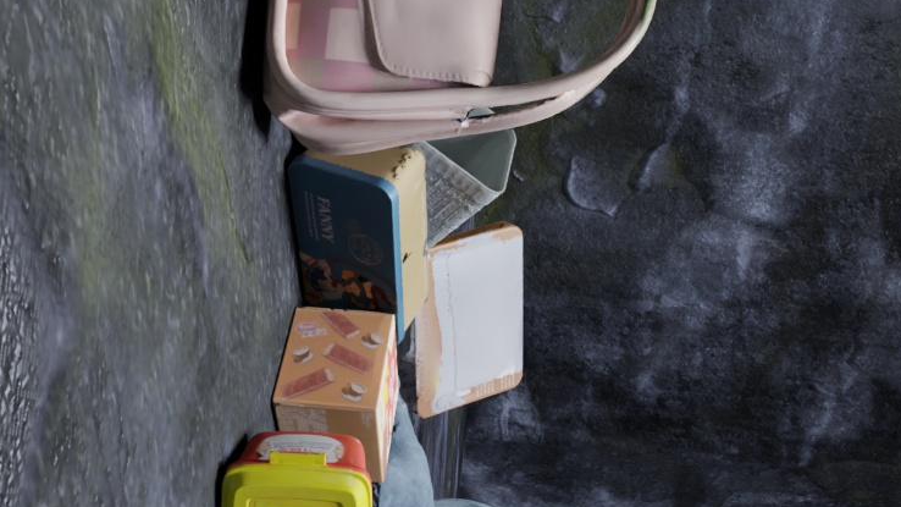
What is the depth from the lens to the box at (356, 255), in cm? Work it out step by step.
Opposite edges: (399, 147), (399, 341)
True span across the line of sight ≈ 14.5 cm
Span in pixels = 341 − 147 = 194 px
Focal length ≈ 1120 px
Distance = focal length × true span ÷ span in pixels = 1120 × 14.5 ÷ 194 = 83.7 cm
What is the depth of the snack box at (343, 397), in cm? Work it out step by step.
Opposite edges: (376, 311), (376, 483)
True span across the line of sight ≈ 13.0 cm
Span in pixels = 483 − 311 = 172 px
Distance = focal length × true span ÷ span in pixels = 1120 × 13.0 ÷ 172 = 84.7 cm
